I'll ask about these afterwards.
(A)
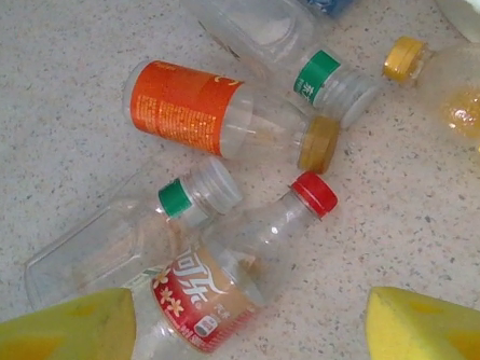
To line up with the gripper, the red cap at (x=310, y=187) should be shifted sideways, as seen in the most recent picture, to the left.
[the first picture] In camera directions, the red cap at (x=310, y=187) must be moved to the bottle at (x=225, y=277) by 5.3 cm left, 5.3 cm down and 1.6 cm back.
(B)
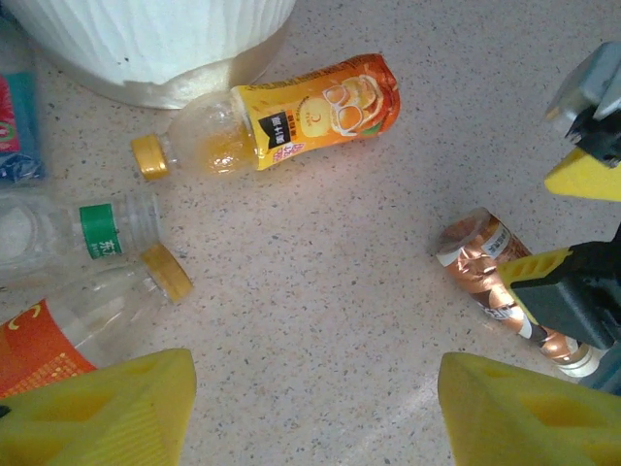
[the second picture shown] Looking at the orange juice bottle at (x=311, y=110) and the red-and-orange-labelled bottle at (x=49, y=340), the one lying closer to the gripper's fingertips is the red-and-orange-labelled bottle.
